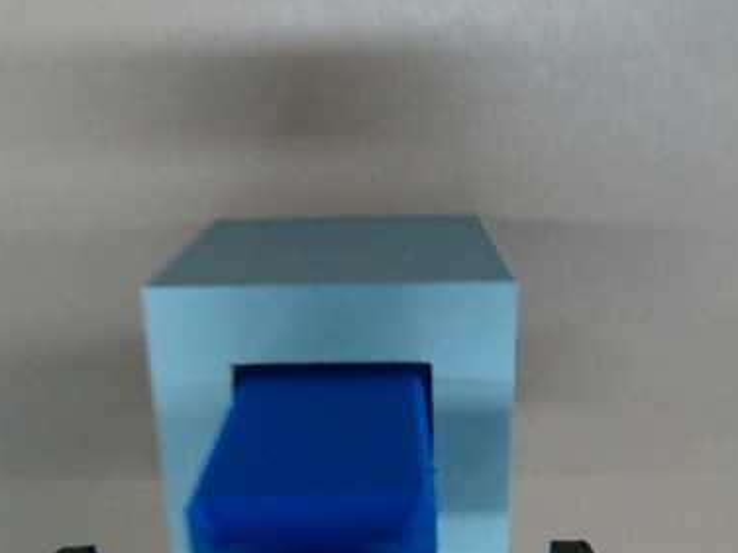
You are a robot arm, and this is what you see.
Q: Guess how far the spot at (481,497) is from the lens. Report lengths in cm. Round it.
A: about 20 cm
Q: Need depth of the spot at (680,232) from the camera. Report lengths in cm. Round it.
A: about 25 cm
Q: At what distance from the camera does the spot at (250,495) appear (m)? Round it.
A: about 0.14 m
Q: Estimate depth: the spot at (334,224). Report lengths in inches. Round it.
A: about 10 in
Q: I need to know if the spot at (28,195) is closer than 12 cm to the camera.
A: no
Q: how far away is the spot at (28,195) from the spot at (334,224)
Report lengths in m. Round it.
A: about 0.10 m
